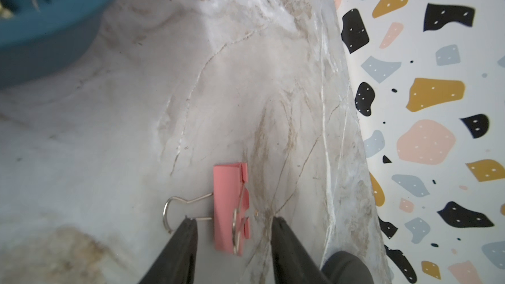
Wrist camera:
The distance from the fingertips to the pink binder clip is 3 centimetres.
